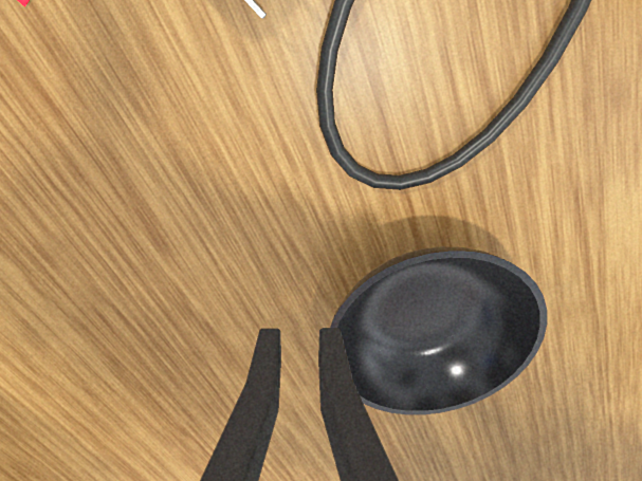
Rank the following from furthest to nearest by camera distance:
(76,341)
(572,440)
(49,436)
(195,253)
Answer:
(572,440)
(49,436)
(76,341)
(195,253)

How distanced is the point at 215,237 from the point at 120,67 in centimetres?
7.3

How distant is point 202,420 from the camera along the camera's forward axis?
9.48 inches

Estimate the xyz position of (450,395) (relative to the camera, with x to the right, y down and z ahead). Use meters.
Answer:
(0.063, 0.076, 0.208)

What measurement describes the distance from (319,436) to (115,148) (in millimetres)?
196

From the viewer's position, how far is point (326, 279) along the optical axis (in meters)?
0.20

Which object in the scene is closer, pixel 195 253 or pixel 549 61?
pixel 549 61

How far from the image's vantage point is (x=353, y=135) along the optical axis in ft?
0.53

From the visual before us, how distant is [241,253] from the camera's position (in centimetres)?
18.5

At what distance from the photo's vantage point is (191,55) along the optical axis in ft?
0.47

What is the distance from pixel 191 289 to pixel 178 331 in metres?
0.03

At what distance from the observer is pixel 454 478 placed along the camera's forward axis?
0.29 meters

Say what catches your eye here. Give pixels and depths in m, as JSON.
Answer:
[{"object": "bowl", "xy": [440, 329], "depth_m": 0.210}]

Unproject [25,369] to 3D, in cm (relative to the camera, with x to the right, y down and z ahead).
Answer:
(-14.9, 6.5, 21.3)

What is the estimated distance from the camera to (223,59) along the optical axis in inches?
5.66

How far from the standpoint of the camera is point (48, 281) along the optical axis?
0.19m

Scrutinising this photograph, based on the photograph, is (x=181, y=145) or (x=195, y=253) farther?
(x=195, y=253)

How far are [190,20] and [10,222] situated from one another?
111mm
